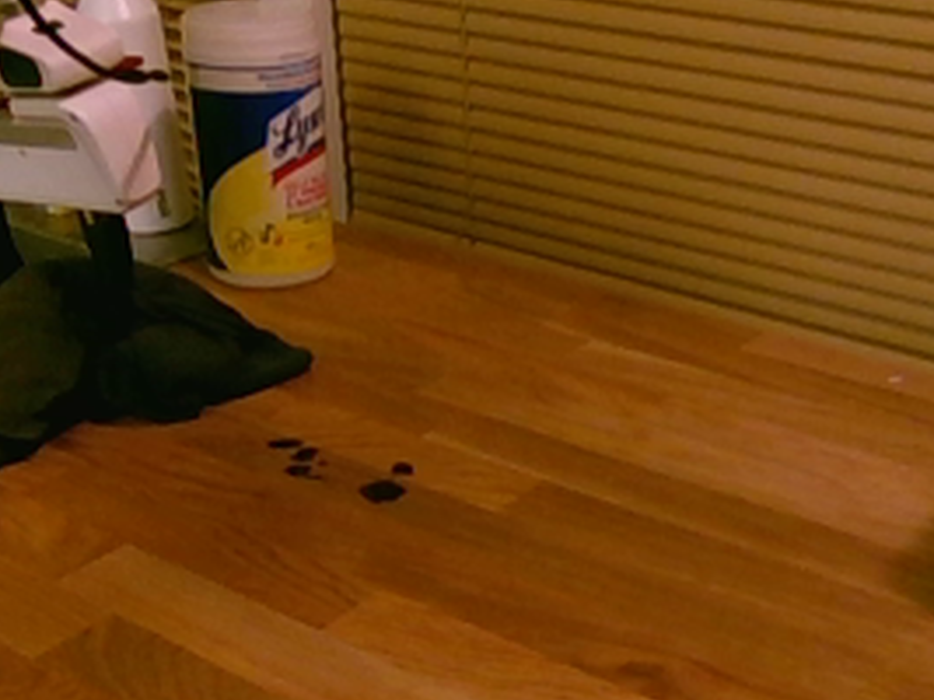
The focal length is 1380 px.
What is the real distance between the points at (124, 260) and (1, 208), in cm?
10.1
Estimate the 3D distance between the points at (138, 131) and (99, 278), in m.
0.11
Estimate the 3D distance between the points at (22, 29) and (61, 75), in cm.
4.7
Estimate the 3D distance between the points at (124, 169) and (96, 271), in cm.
8.9
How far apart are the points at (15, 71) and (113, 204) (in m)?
0.09
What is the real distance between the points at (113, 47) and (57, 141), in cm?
6.7
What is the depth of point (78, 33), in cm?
82.5
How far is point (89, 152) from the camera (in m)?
0.83
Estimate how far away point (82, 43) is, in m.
0.82
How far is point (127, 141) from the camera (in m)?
0.84
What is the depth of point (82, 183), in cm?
85.1
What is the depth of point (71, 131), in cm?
83.1
